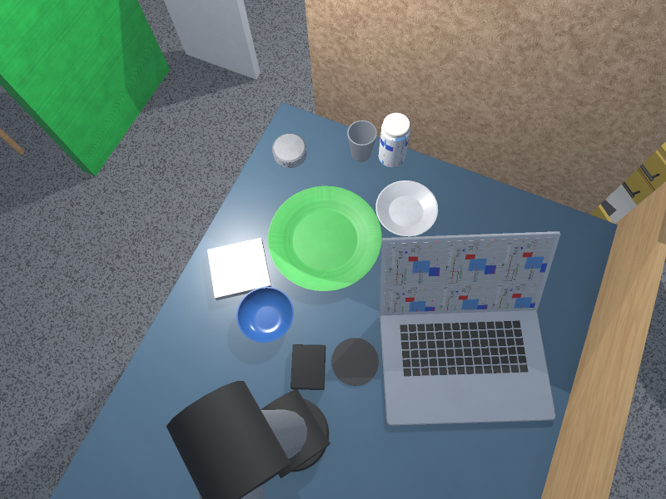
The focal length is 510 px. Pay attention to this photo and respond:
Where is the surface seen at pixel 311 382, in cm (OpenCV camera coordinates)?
(-4.5, 27.9, 106.7)

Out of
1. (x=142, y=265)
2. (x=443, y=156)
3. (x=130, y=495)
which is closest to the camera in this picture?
(x=130, y=495)

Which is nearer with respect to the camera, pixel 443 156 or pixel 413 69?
pixel 413 69

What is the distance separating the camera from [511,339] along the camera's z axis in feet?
3.615

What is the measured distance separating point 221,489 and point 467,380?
25.74 inches

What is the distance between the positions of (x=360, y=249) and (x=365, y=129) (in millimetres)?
300

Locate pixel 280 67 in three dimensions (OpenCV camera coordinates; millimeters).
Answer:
(-256, -882, 2465)

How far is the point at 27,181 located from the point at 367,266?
6.072 feet

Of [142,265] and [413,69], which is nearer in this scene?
[413,69]

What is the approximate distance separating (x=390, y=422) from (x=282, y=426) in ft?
1.201

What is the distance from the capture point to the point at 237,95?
241.3cm

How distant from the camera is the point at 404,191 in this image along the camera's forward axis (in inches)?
48.96

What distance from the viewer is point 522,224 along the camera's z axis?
1.213 meters

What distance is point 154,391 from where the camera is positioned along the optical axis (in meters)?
1.095

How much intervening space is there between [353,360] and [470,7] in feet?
2.619

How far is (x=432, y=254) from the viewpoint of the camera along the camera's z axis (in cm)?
101.9

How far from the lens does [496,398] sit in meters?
1.059

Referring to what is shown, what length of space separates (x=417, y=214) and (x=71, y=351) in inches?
60.01

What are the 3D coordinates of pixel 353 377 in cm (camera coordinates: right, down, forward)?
(4.4, 27.4, 109.1)

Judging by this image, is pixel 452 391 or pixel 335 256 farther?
pixel 335 256

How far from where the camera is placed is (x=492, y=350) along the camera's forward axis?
1.095 metres

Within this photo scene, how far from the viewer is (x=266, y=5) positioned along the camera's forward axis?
2613 mm

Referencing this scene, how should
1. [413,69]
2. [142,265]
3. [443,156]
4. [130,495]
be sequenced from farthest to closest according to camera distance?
[142,265] → [443,156] → [413,69] → [130,495]
